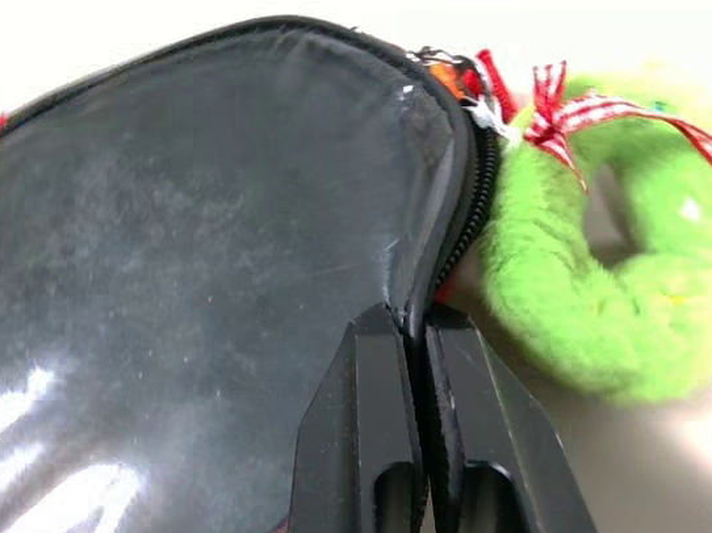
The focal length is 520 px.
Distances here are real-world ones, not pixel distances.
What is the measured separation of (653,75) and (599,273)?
5.5cm

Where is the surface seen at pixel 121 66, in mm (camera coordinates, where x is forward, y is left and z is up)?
(189, 86, 73)

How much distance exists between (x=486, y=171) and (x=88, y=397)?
103 mm

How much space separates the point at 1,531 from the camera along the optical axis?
10.6cm

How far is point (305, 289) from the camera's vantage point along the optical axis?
0.371 feet

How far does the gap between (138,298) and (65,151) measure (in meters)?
0.076

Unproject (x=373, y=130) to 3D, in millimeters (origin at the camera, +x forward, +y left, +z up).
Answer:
(128, -4, 33)

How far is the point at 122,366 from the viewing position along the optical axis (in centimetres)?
12.0

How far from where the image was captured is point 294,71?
15.0 cm

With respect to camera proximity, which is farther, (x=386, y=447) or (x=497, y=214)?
(x=497, y=214)

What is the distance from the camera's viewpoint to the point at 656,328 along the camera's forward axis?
9.3 centimetres

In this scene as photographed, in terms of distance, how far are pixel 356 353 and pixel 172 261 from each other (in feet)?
0.243

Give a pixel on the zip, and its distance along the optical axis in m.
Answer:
(463, 242), 0.103 m

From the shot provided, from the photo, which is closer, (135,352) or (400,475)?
(400,475)

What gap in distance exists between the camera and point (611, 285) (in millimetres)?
97

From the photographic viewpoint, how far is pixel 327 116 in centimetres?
13.8

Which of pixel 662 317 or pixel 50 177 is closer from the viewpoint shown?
pixel 662 317

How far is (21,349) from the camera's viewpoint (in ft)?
0.436
